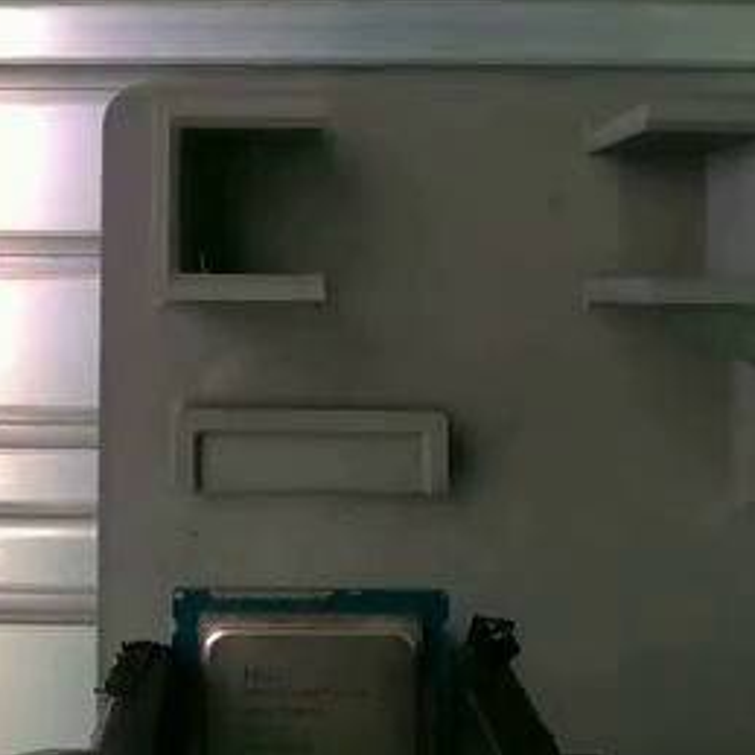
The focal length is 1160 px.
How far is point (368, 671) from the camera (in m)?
0.152
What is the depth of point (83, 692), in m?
0.263
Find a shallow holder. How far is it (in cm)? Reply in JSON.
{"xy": [715, 185], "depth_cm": 25.3}
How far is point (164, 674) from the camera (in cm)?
14.6
